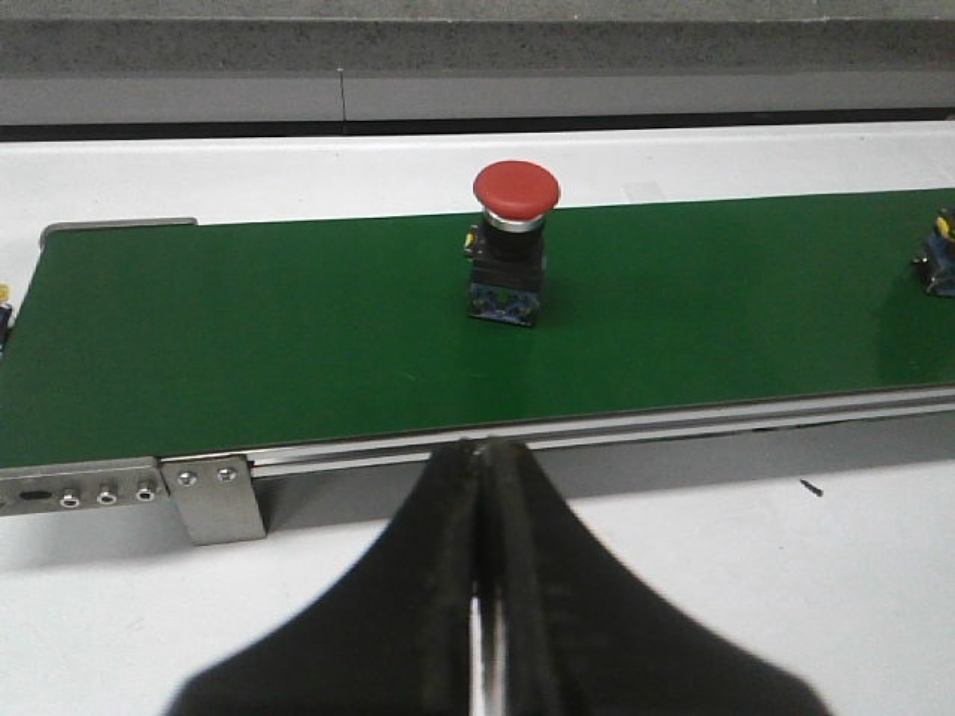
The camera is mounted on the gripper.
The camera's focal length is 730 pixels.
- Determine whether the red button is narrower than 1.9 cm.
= Nope
